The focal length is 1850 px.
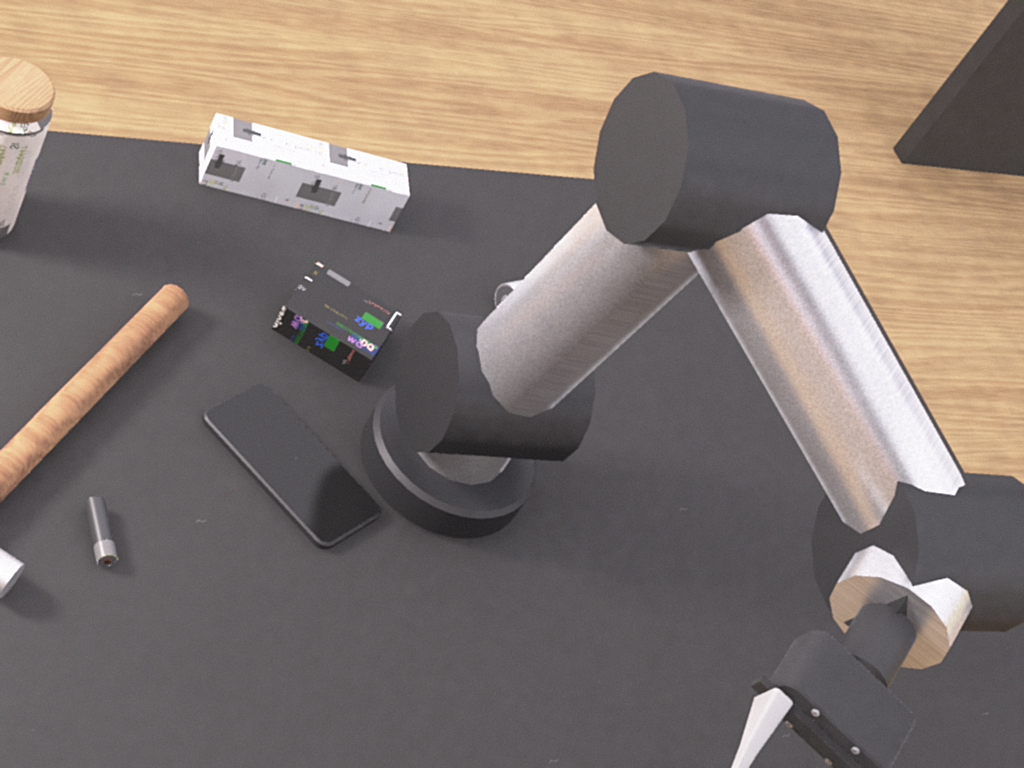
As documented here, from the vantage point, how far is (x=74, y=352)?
4.575 ft

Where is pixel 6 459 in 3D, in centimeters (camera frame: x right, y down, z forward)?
(-34.7, 5.2, 127.2)

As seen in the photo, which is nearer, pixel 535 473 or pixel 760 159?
pixel 760 159

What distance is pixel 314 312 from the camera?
1.49m

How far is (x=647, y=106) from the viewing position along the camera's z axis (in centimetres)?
114.4

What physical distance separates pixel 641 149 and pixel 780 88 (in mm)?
2308

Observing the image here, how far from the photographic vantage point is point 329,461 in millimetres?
1423

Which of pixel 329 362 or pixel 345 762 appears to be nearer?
pixel 345 762

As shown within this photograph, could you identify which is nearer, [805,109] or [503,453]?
[805,109]

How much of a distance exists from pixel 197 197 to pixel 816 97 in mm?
2065

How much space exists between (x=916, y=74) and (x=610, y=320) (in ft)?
8.40

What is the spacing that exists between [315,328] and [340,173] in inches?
6.76

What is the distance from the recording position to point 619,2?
3335 mm

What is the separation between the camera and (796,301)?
1.15m

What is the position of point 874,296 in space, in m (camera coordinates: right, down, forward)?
(0.602, -0.145, 3.078)

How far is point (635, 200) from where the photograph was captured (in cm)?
114.8

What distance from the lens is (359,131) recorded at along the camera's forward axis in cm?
277.1
